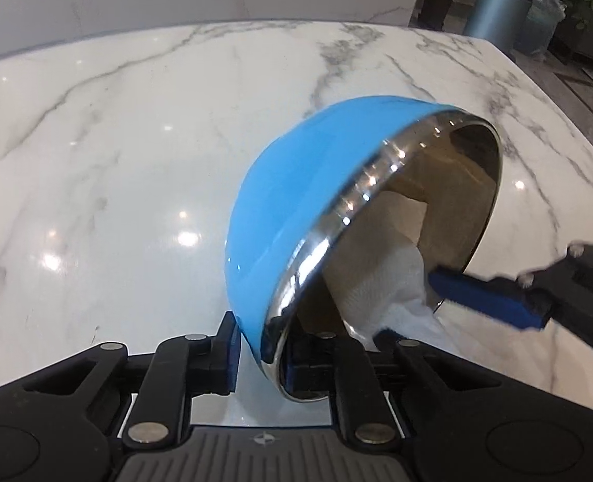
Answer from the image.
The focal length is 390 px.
> Checking: how far is pixel (23, 295) from my camera right now?
Close to 17.3 centimetres.
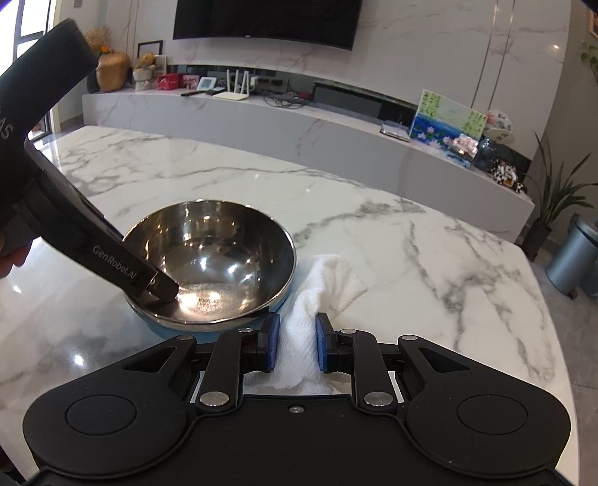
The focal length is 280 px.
> Checking: how far is pixel (314, 178) from my camera right now?
Close to 46.7 centimetres.
